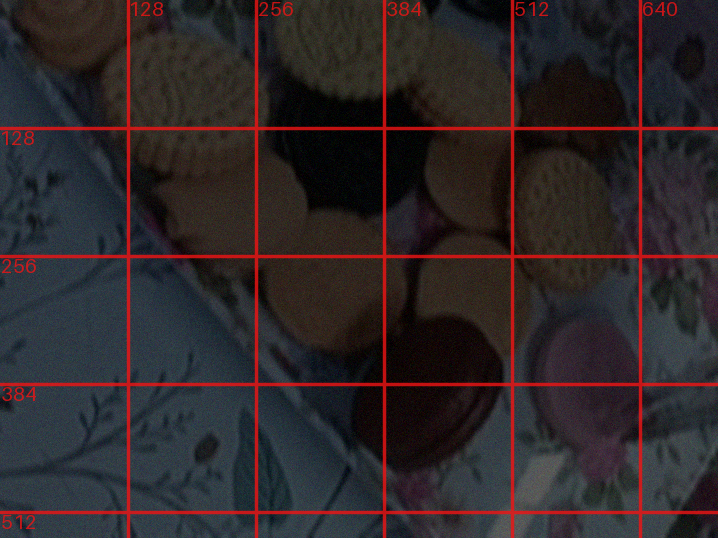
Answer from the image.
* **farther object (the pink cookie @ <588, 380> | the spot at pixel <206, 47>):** the pink cookie @ <588, 380>
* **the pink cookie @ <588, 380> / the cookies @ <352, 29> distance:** 13.8cm
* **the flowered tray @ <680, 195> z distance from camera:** 33.1cm
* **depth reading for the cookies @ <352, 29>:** 25.5cm
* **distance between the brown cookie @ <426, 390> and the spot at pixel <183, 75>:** 10.8cm
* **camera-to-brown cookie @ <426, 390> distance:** 22.1cm
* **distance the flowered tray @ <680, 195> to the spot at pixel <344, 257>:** 15.5cm
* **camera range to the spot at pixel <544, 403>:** 27.6cm
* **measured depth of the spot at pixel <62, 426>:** 21.7cm
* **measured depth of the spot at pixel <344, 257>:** 25.3cm
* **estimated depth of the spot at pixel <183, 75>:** 23.7cm
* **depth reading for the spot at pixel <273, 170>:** 24.0cm
